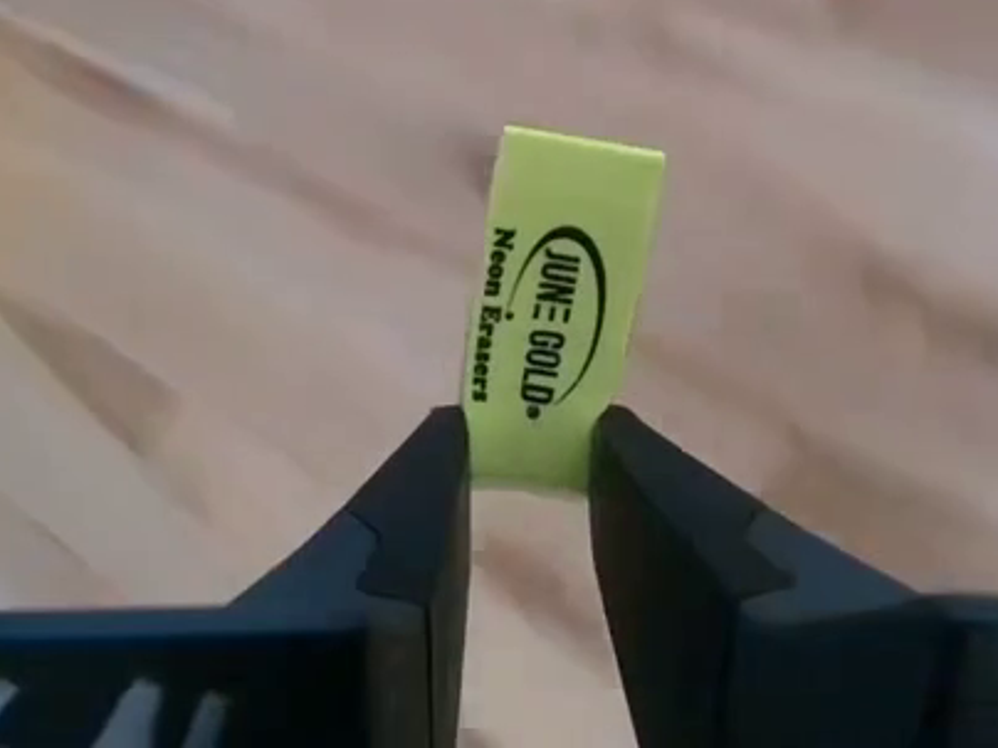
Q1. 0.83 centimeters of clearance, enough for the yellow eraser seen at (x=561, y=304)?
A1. Nope.

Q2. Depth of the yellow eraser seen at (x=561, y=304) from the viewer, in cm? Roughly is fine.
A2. 10

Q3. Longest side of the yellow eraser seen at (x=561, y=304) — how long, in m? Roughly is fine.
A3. 0.04

